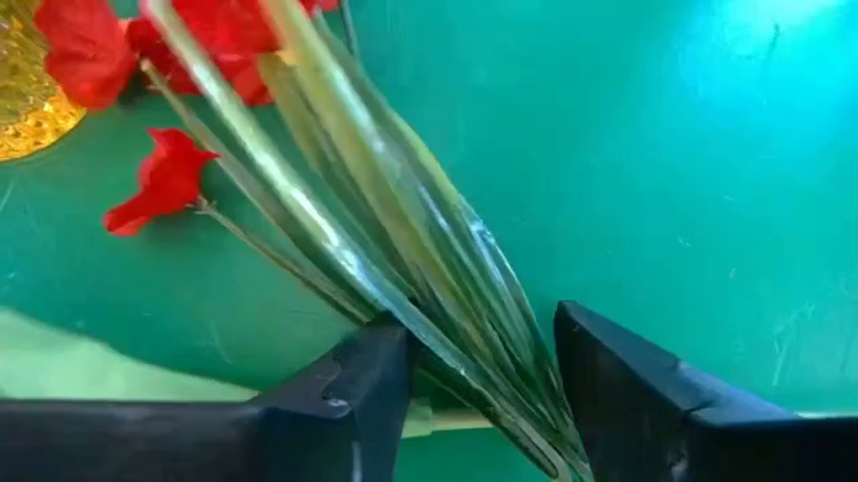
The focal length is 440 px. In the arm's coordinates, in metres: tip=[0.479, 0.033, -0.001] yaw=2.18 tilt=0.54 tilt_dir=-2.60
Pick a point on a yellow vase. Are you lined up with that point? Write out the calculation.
Yellow vase: at (40, 115)
Where the gripper would land: (473, 320)
Gap right in the picture ≈ -0.105 m
Gap up in the picture ≈ 0.049 m
Picture right, in the arm's axes = (cos(yaw), sin(yaw)) = (cos(2.18), sin(2.18)) = (-0.572, 0.820)
Picture up, in the arm's axes = (-sin(yaw), cos(yaw)) = (-0.820, -0.572)
Move = gap right * picture right + gap up * picture up = -0.105 * (-0.572, 0.820) + 0.049 * (-0.820, -0.572) = (0.020, -0.114) m
Target = tip + move = (0.479, 0.033) + (0.020, -0.114) = (0.499, -0.081) m
Distance to move = sqrt(0.020^2 + (-0.114)^2) = 0.116 m
Lined up (within 0.02 m)? 0.116 >= 0.02, so no
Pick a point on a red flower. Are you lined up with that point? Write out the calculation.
Red flower: at (170, 169)
Where the gripper would land: (473, 320)
Gap right in the picture ≈ -0.071 m
Gap up in the picture ≈ 0.034 m
Picture right, in the arm's axes = (cos(yaw), sin(yaw)) = (cos(2.18), sin(2.18)) = (-0.572, 0.820)
Picture up, in the arm's axes = (-sin(yaw), cos(yaw)) = (-0.820, -0.572)
Move = gap right * picture right + gap up * picture up = -0.071 * (-0.572, 0.820) + 0.034 * (-0.820, -0.572) = (0.013, -0.078) m
Target = tip + move = (0.479, 0.033) + (0.013, -0.078) = (0.492, -0.045) m
Distance to move = sqrt(0.013^2 + (-0.078)^2) = 0.079 m
Lined up (within 0.02 m)? 0.079 >= 0.02, so no
